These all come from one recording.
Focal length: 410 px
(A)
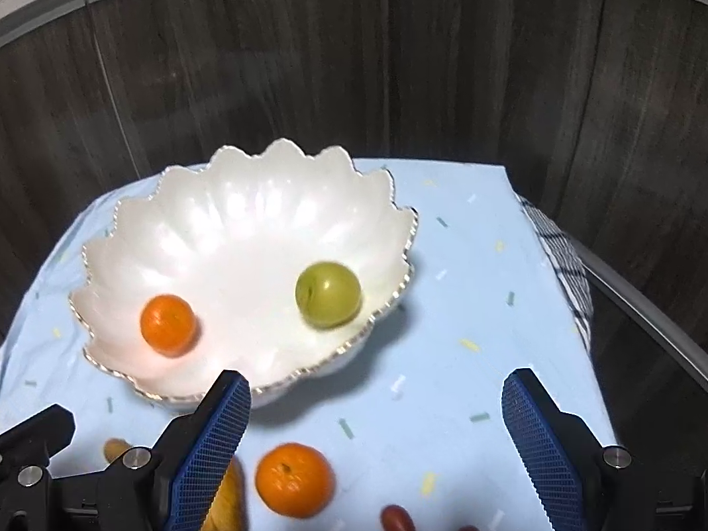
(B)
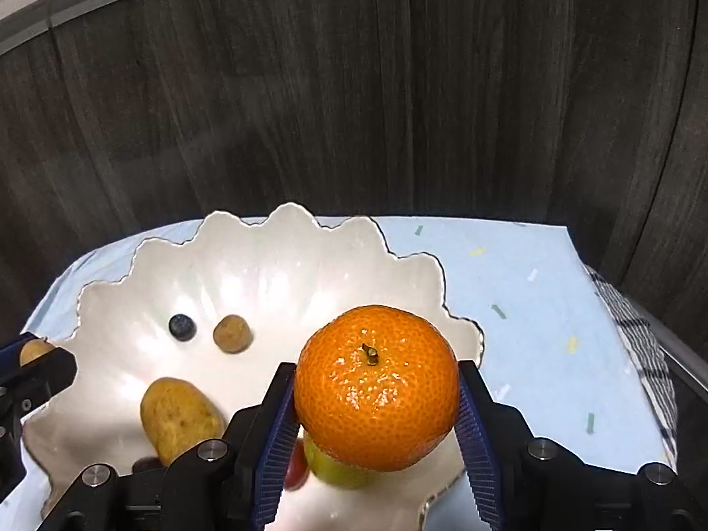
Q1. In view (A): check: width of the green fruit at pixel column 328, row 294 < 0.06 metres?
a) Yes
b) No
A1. a

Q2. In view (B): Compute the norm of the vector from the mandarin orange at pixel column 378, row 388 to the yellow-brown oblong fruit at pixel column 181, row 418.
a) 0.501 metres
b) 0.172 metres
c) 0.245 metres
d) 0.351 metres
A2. b

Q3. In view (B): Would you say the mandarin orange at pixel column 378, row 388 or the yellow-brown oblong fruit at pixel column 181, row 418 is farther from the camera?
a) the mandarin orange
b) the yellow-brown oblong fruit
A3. b

